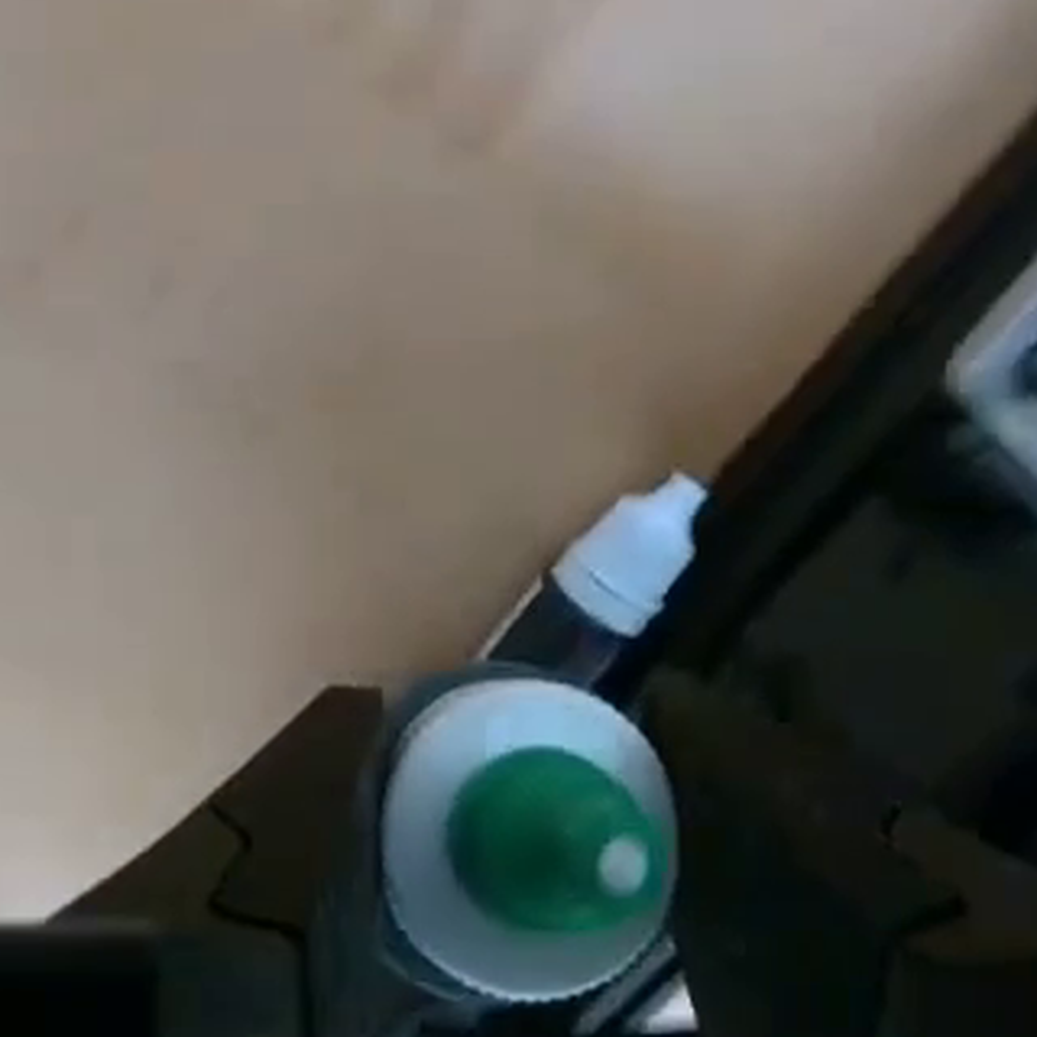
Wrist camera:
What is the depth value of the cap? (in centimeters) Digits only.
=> 8.3
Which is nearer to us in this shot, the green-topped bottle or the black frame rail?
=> green-topped bottle
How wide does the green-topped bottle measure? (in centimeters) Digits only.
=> 1.7
